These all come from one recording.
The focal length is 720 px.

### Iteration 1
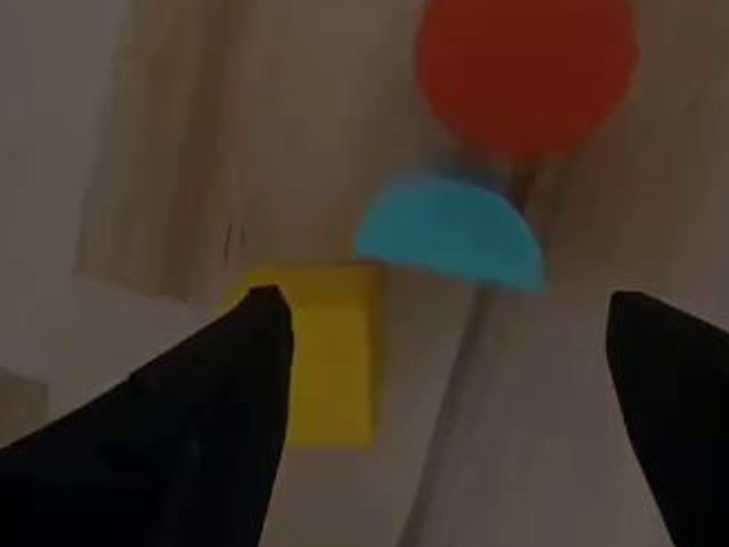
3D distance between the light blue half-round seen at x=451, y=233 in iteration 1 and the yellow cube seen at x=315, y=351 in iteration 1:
3.5 cm.

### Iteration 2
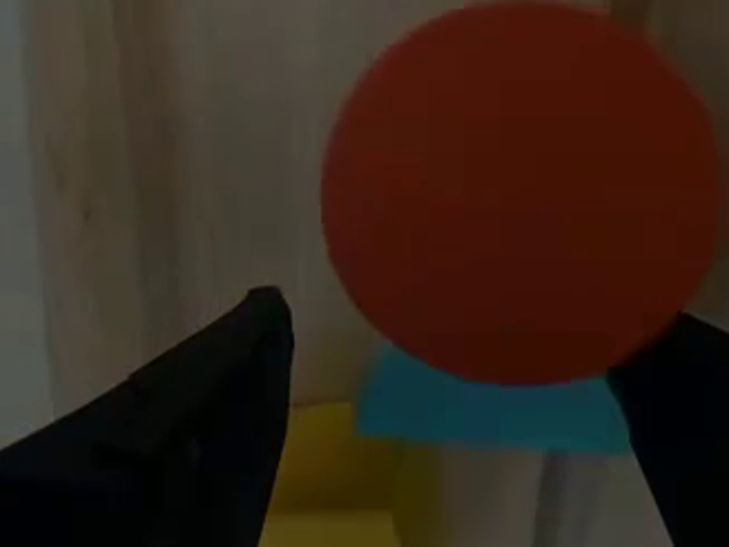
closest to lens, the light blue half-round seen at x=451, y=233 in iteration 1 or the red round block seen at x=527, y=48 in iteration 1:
The red round block.
